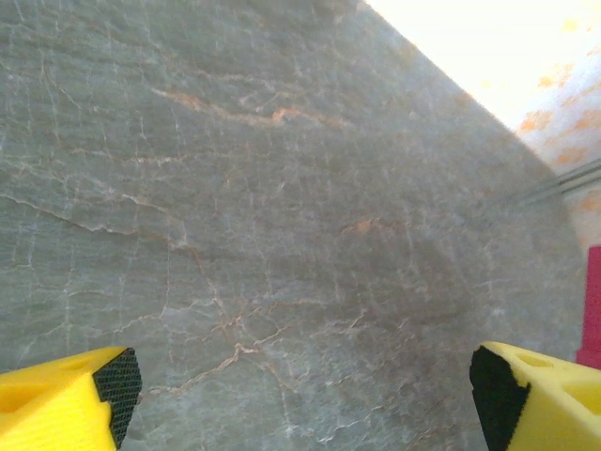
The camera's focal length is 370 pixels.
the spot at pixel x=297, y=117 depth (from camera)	12.2 in
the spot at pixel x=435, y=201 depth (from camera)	15.7 in
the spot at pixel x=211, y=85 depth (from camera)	10.4 in
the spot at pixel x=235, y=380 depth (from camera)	7.7 in
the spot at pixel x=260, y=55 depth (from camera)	12.2 in
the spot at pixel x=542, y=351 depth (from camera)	16.6 in
